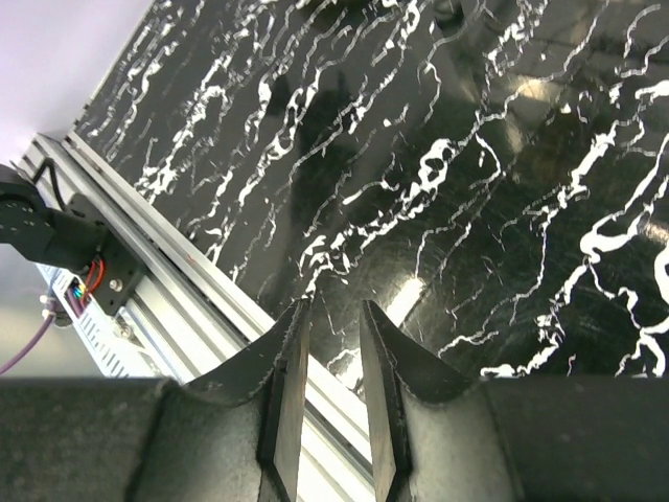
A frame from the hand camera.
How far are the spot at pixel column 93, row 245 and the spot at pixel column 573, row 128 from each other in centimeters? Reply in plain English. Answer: The segment joining the spot at pixel column 93, row 245 and the spot at pixel column 573, row 128 has a length of 48.8 cm.
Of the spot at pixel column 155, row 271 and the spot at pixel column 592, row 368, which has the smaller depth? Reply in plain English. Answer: Weighing the spot at pixel column 155, row 271 against the spot at pixel column 592, row 368 for camera distance, the nearer is the spot at pixel column 592, row 368.
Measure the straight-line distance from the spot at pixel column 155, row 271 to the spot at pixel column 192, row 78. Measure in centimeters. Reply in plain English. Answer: Straight-line distance, the spot at pixel column 155, row 271 to the spot at pixel column 192, row 78: 24.4 cm.
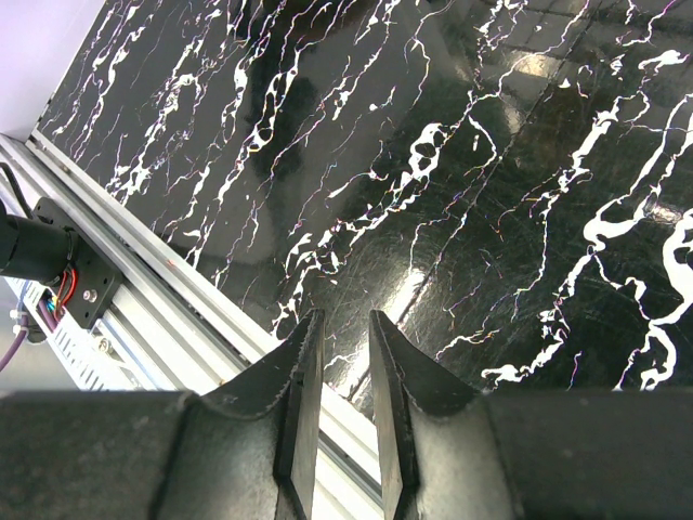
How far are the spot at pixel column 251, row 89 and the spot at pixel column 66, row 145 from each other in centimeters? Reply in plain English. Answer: The segment joining the spot at pixel column 251, row 89 and the spot at pixel column 66, row 145 has a length of 29.8 cm.
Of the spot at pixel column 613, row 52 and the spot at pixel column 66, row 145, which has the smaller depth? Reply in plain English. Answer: Weighing the spot at pixel column 613, row 52 against the spot at pixel column 66, row 145 for camera distance, the nearer is the spot at pixel column 613, row 52.
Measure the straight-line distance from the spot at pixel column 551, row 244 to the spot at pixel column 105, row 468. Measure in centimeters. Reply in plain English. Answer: Straight-line distance, the spot at pixel column 551, row 244 to the spot at pixel column 105, row 468: 26.8 cm.
